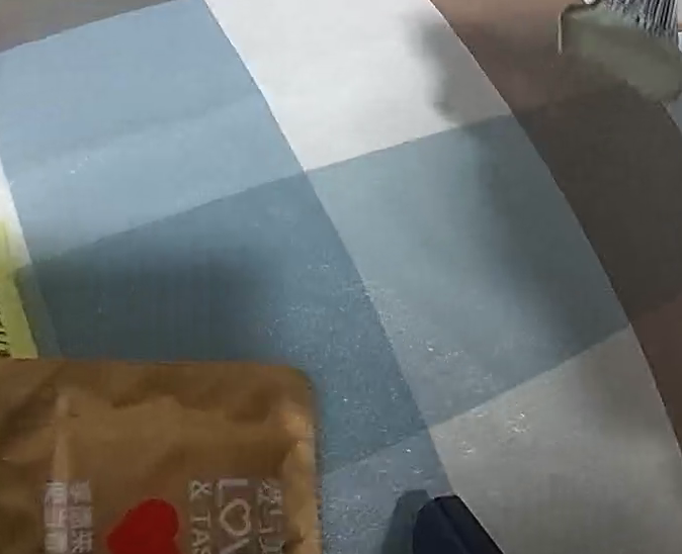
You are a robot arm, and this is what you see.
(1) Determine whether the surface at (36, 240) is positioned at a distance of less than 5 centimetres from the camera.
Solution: No
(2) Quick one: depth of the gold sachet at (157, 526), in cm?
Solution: 9
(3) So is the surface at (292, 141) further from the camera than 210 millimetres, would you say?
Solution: No
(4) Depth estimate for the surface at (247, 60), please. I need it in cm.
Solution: 15
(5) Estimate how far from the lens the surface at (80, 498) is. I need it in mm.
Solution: 92
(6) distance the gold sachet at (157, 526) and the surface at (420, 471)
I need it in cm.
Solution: 5
